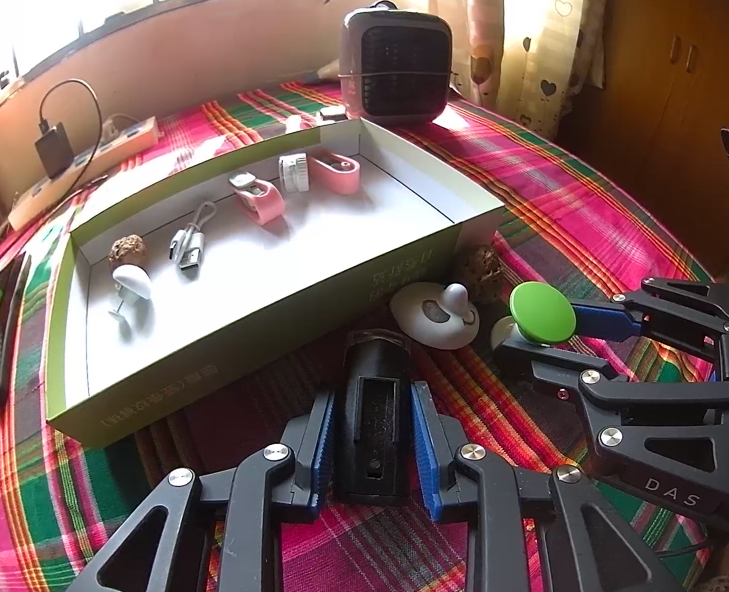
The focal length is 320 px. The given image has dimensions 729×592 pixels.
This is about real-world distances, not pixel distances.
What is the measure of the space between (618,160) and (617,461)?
1036 mm

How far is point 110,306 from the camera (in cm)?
14.8

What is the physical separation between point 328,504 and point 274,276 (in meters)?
0.115

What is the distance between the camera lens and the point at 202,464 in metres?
0.105

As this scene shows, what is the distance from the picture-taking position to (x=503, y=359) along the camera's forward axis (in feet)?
0.418

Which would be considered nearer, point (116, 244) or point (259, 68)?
point (116, 244)

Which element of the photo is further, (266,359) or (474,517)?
(266,359)

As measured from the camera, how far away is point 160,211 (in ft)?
0.609

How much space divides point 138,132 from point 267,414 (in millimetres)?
392

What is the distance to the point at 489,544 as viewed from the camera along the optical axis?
44mm

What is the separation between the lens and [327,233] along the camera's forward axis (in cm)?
18.9

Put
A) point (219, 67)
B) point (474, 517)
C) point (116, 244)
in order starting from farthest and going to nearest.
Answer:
point (219, 67) > point (116, 244) > point (474, 517)

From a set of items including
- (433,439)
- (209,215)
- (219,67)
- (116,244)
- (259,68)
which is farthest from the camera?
(259,68)

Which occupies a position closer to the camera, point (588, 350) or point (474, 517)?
point (474, 517)

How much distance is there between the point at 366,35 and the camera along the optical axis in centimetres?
22.1

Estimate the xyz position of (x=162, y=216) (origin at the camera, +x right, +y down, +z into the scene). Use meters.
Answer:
(-0.143, -0.058, 0.189)

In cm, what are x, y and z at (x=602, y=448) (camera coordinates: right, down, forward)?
(6.7, 4.2, 6.3)

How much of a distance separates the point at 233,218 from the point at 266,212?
0.099ft

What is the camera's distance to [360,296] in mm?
135

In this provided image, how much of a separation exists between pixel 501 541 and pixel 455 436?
0.041 metres

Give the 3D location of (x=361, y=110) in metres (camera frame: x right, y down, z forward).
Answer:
(-0.004, -0.185, 0.280)

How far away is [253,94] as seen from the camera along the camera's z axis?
16.72 inches

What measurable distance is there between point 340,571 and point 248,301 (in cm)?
13.0
